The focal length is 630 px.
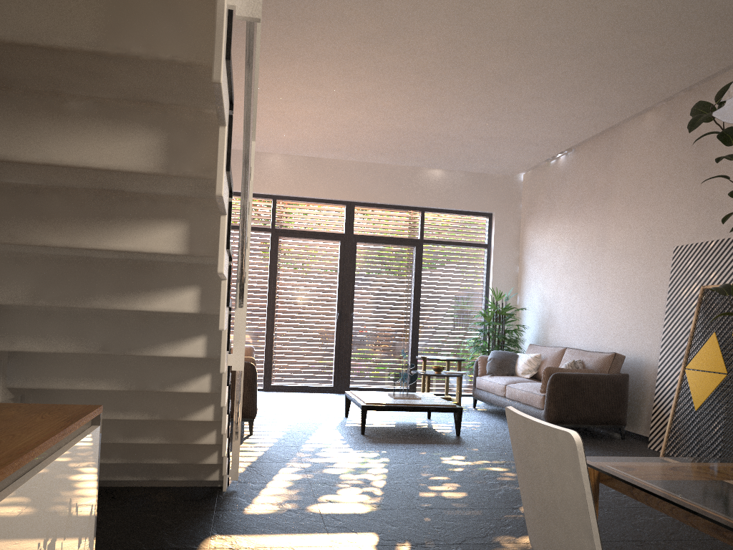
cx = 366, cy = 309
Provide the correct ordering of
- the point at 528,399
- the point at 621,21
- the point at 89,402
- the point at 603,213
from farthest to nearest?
the point at 603,213 > the point at 528,399 > the point at 621,21 > the point at 89,402

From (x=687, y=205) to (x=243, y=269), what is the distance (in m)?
5.28

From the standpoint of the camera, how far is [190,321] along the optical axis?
7.93ft

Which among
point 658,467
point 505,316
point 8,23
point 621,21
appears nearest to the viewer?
point 8,23

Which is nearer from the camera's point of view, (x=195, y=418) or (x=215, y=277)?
(x=215, y=277)

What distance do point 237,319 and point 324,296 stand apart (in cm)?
689

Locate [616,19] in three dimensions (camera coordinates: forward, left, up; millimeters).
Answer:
(4644, -1833, 2125)

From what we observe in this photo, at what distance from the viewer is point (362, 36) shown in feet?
16.8

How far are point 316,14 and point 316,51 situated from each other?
676mm

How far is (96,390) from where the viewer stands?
2905 millimetres

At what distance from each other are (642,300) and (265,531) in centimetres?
511

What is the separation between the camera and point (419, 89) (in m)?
6.22

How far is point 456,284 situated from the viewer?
32.8 ft

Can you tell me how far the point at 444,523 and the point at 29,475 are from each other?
285 cm

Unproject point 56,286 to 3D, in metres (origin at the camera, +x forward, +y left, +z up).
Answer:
(2.05, 1.01, 0.07)

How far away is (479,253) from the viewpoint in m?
10.1

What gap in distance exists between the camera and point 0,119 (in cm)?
149

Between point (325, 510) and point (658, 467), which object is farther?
point (325, 510)

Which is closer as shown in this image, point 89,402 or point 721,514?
point 721,514

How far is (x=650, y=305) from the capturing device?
22.0 ft

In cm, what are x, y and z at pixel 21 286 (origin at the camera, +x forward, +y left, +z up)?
(204, 111, 7)

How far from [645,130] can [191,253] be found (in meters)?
6.46

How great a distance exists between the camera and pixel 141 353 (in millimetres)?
2382
